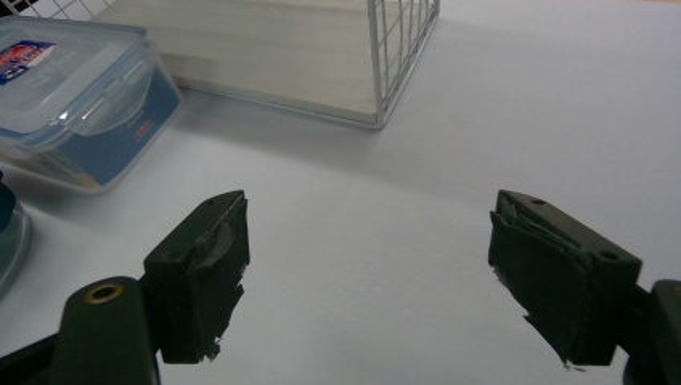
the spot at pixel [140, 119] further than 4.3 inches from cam Yep.
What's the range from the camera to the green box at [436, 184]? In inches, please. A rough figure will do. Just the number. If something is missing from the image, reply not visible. not visible
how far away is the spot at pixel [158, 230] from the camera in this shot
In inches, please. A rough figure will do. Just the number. 10
